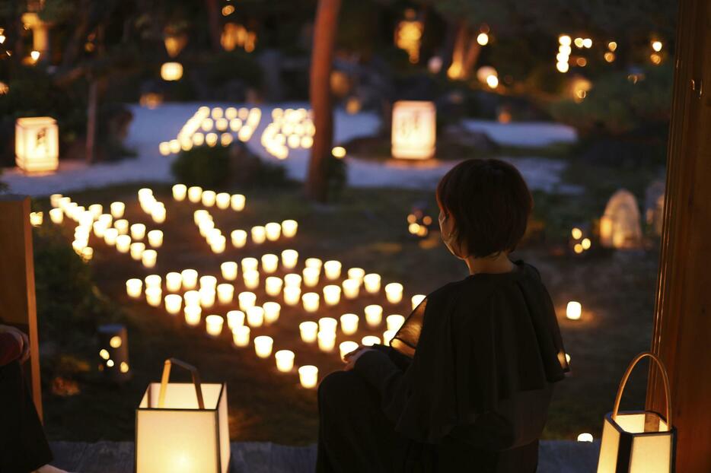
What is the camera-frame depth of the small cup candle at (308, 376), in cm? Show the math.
Edge pixels: (308, 365), (308, 388)
True size across the view ≈ 11.9 cm
Apparent size = 388 - 365 = 23 px
Focal length ≈ 870 px
Depth = focal length * true size / apparent size = 870 * 11.9 / 23 = 450.1 cm
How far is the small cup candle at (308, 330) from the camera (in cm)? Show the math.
Edge pixels: (308, 320), (308, 343)
True size across the view ≈ 12.7 cm
Apparent size = 343 - 320 = 23 px
Depth = focal length * true size / apparent size = 870 * 12.7 / 23 = 480.4 cm
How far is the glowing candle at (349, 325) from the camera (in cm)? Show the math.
Edge pixels: (349, 313), (349, 335)
True size across the view ≈ 12.9 cm
Apparent size = 335 - 313 = 22 px
Depth = focal length * true size / apparent size = 870 * 12.9 / 22 = 510.1 cm
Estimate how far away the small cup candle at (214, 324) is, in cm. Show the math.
Edge pixels: (214, 314), (214, 337)
True size across the view ≈ 12.9 cm
Apparent size = 337 - 314 = 23 px
Depth = focal length * true size / apparent size = 870 * 12.9 / 23 = 488.0 cm
